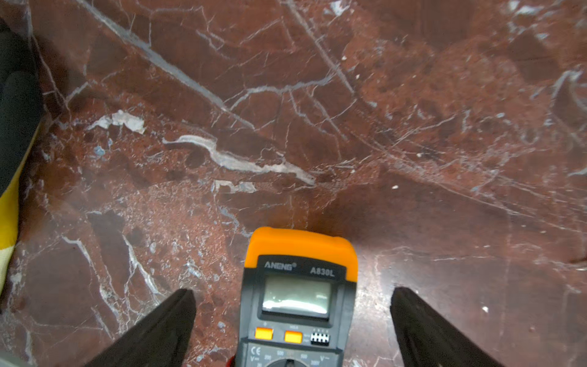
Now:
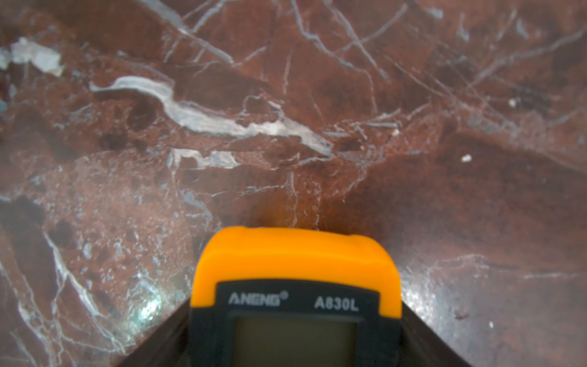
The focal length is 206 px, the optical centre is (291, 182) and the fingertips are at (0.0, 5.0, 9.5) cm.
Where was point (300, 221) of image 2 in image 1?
[296, 226]
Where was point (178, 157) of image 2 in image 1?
[218, 185]
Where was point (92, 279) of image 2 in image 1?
[155, 267]
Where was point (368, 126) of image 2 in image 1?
[336, 167]
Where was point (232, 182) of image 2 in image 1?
[253, 201]
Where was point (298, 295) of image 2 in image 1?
[301, 265]
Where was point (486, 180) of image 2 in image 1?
[407, 200]
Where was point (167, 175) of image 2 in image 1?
[210, 197]
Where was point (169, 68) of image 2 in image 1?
[214, 130]
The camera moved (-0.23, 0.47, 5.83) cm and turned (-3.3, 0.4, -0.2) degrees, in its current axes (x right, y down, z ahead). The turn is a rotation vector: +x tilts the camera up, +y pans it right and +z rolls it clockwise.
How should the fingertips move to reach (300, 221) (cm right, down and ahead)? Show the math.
Same point in image 1: (296, 226)
Lens distortion: small
Corrected for the turn = (296, 226) rotated by (3.3, -0.4, 0.2) degrees = (294, 214)
Shift in y = 214 - 221 = -7 px, too small to triangulate
Estimated depth: about 9.8 cm
Right of the camera = (x - centre x) * depth / focal length = (300 - 291) * 9.8 / 206 = 0.4 cm
Down from the camera = (y - centre y) * depth / focal length = (221 - 182) * 9.8 / 206 = 1.9 cm
From the fingertips = (right, down, depth) - fingertips = (0.4, 1.9, 9.8) - (0.0, 5.0, 9.5) = (0.4, -3.1, 0.3) cm
Would the fingertips close on that exact spot? no
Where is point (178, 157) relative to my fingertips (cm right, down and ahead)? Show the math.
Same point in image 1: (218, 185)
Lens distortion: small
Corrected for the turn = (218, 185) rotated by (3.3, -0.4, 0.2) degrees = (216, 173)
Shift in x = 216 - 178 = 38 px
Pixels from centre = 216 - 291 = -75 px
Depth = (focal length * move right - pixels from centre * move ahead) / shift = (206 * (-0.23) - (-75) * 5.83) / 38 = (-47.38 - (-437.25)) / 38 = 389.87 / 38 = 10.3 cm
Right of the camera: about -5.7 cm
Down from the camera: about -1.1 cm
From the fingertips = (right, down, depth) - fingertips = (-5.7, -1.1, 10.3) - (0.0, 5.0, 9.5) = (-5.7, -6.1, 0.8) cm
Would the fingertips close on that exact spot? no
